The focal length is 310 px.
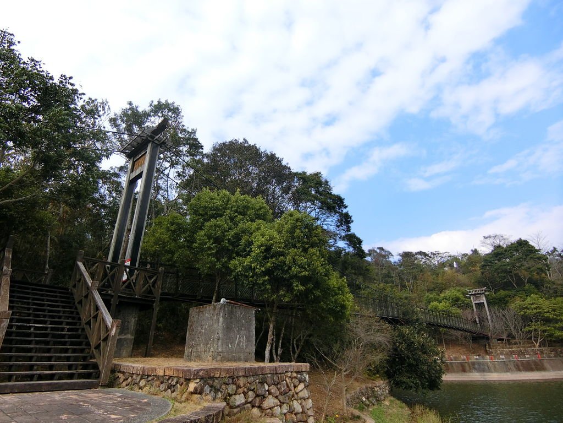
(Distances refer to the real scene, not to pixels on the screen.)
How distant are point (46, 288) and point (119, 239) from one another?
2709 mm

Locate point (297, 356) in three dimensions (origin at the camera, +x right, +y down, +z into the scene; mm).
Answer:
(644, 5756, 12352)

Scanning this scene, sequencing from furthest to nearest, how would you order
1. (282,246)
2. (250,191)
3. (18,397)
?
(250,191) → (282,246) → (18,397)

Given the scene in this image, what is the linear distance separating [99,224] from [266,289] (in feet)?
35.2

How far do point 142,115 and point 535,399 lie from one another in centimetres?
2552

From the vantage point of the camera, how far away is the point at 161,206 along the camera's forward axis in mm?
17594

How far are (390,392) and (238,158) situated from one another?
14.9m

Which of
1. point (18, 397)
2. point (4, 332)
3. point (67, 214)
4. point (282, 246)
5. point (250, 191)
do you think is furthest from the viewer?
point (250, 191)

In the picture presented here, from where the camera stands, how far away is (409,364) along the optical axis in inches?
550

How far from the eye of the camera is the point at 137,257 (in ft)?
30.1

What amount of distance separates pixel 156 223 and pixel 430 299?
34.4 meters

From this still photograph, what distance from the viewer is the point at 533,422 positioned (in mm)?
11367

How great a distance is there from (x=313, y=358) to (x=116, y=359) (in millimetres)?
7651

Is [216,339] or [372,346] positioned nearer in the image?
[216,339]

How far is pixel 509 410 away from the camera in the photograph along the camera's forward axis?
13492 mm

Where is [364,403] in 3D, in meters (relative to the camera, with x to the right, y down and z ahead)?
(3.06, 7.09, 11.51)

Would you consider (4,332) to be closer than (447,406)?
Yes

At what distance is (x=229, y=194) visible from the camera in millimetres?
11805

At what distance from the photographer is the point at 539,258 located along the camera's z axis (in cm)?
3625

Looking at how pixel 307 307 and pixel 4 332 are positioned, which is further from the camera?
pixel 307 307

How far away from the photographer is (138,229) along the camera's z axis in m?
9.51

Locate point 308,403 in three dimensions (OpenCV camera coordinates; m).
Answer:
(0.47, 3.34, 5.42)

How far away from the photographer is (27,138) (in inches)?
319
